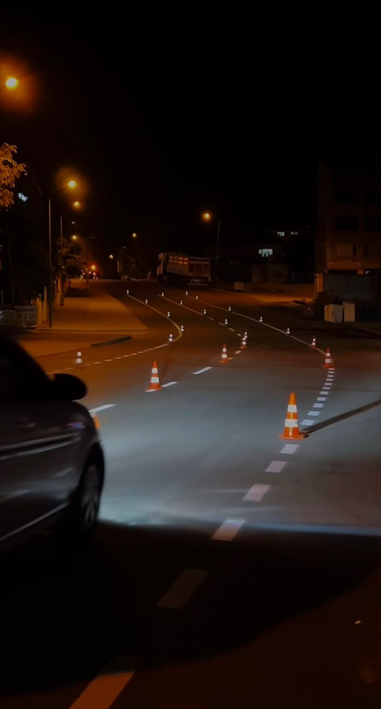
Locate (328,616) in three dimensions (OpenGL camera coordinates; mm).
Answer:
(827, -1577, -5148)

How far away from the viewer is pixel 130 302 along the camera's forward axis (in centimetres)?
7038

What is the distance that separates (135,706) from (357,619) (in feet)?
5.70

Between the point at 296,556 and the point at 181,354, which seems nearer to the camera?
the point at 296,556

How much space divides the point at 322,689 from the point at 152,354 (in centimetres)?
2539

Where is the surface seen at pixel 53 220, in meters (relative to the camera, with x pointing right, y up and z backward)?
(-12.33, 12.06, -77.25)

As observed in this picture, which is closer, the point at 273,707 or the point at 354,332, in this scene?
the point at 273,707

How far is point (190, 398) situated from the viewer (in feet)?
57.0

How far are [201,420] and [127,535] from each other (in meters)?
7.33

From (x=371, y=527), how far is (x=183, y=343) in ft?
95.4

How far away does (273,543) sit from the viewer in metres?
6.75

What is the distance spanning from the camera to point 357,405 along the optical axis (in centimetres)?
1648

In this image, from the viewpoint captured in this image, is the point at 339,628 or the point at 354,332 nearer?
the point at 339,628

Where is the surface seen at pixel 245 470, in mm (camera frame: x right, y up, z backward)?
(640, -1338, -9898)

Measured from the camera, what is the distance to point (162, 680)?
4.20 metres

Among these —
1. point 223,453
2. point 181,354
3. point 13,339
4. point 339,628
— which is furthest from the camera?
point 181,354

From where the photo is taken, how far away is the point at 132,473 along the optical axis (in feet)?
31.5

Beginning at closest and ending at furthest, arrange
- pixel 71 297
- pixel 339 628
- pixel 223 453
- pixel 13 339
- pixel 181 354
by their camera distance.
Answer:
pixel 339 628
pixel 13 339
pixel 223 453
pixel 181 354
pixel 71 297

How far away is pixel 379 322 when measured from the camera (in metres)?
52.4

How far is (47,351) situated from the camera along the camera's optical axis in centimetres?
2938

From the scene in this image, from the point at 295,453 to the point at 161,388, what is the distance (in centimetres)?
817

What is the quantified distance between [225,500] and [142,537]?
1.54 meters

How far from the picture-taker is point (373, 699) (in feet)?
13.3
